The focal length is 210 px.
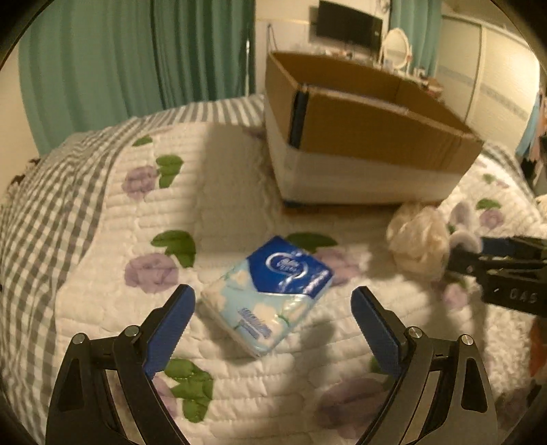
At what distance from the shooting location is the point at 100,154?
20.9cm

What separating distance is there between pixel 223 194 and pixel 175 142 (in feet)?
0.33

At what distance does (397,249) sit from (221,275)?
0.443 feet

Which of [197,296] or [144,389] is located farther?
[197,296]

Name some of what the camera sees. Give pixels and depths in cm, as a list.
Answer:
- tissue pack (268, 294): 11.7 cm
- quilt (113, 246): 15.2 cm
- cardboard box (362, 137): 11.5 cm

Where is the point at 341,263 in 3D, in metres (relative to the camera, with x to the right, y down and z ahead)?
(0.055, 0.026, 0.159)

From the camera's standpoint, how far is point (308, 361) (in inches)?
4.32

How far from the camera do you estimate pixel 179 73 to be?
55.39 inches

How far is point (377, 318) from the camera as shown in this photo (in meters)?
0.08

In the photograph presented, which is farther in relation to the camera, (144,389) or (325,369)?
(325,369)

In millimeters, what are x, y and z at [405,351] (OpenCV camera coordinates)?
(51, 46, 59)

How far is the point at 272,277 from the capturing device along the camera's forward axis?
0.12m

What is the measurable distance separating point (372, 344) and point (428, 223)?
0.321 feet

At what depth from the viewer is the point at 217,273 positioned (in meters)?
0.15

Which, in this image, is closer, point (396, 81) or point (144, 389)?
point (144, 389)

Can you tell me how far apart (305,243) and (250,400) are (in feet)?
0.41

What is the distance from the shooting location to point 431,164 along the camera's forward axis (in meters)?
0.13

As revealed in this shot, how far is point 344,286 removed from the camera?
0.14 metres
